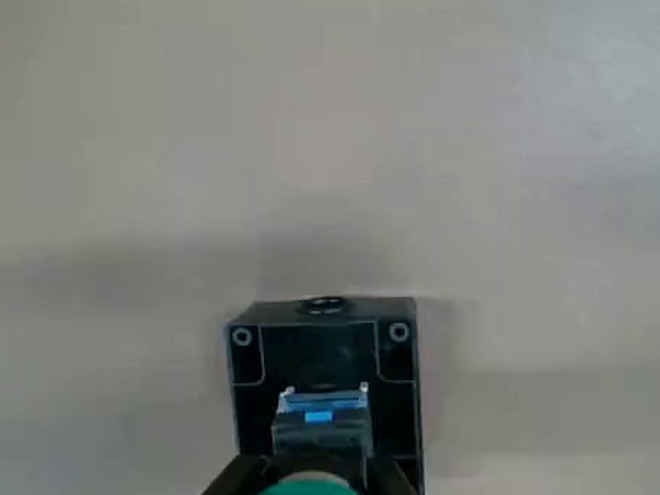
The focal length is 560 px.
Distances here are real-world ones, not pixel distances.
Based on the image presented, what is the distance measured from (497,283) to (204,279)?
123 mm

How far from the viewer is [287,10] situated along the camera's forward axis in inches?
8.72

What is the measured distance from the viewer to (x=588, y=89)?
8.16 inches

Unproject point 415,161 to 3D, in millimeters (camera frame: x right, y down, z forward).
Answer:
(34, -34, 221)

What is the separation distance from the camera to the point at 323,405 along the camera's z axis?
0.180 metres

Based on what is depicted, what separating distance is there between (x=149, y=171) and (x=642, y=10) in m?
0.200

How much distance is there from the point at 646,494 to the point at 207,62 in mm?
253

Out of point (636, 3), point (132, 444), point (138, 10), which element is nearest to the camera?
point (636, 3)

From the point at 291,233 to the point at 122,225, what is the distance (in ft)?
0.245

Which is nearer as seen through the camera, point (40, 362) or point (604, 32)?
point (604, 32)

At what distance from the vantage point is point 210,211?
236mm

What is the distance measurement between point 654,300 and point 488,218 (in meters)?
0.073

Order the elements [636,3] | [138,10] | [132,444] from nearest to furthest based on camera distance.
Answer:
1. [636,3]
2. [138,10]
3. [132,444]

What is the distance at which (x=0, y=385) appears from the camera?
26.2 centimetres

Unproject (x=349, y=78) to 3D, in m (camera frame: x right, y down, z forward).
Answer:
(0.008, -0.066, 0.221)

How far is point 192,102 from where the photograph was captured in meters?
0.232

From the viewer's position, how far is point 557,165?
212 millimetres

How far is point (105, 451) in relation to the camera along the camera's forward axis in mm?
258

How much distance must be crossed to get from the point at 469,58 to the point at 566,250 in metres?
0.083

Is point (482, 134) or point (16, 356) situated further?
point (16, 356)

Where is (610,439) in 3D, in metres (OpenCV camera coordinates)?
(0.116, 0.079, 0.220)

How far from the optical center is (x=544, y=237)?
0.216 m
